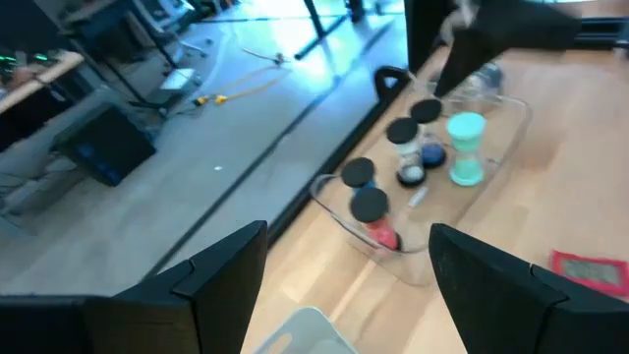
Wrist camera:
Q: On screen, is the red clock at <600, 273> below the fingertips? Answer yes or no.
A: Yes.
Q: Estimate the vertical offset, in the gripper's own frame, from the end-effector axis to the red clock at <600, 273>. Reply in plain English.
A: For the arm to point straight at the red clock at <600, 273>, its up/down shift in the end effector's frame is 14.5 cm down.
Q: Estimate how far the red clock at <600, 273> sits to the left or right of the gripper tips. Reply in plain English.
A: The lateral offset of the red clock at <600, 273> from the gripper fingertips is 27.9 cm to the right.
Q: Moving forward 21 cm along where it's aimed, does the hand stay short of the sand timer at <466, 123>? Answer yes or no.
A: Yes.
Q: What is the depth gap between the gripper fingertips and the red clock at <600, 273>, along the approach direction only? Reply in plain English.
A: Projected onto the approach axis, the distance from the fingertips to the red clock at <600, 273> comes to 17.6 cm.
